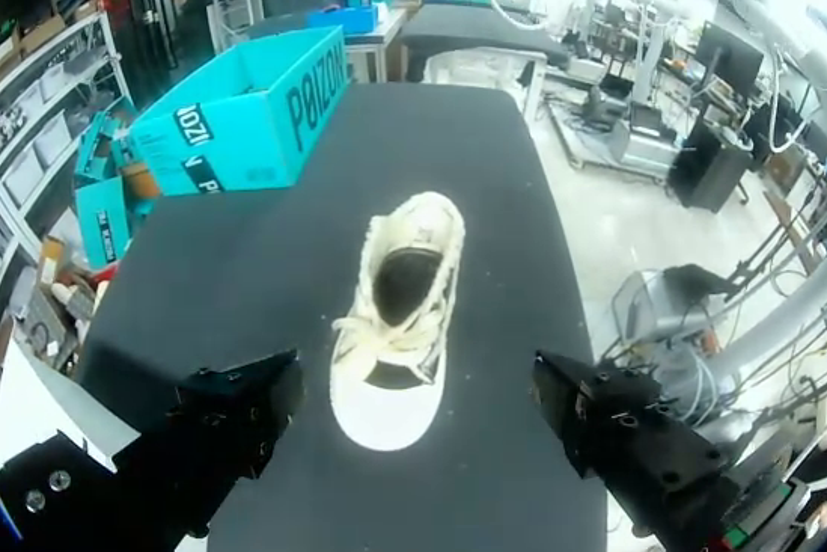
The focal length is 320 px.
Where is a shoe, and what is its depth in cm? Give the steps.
Pixel: (399, 317)
Edges: (347, 313), (448, 327)
Span in pixels = √((448 − 347)² + (327 − 313)²) = 102 px
Real span ≈ 7.7 cm
Distance = focal length × real span ÷ span in pixels = 320 × 7.7 ÷ 102 = 24.2 cm
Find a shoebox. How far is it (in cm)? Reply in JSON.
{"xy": [243, 116], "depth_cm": 34.0}
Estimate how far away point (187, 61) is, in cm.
266.6
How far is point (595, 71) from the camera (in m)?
2.381
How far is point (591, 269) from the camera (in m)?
1.229
